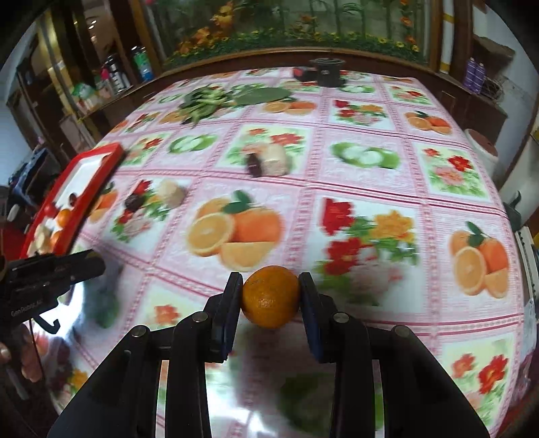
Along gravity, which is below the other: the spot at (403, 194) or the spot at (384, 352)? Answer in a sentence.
It's the spot at (403, 194).

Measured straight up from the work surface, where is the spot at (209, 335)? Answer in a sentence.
It's 7.2 cm up.

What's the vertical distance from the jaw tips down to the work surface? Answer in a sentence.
The tips are 1.9 cm up.

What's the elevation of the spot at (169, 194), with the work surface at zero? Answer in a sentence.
It's 2.0 cm up.

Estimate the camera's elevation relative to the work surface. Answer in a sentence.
The camera is at 14.6 cm.

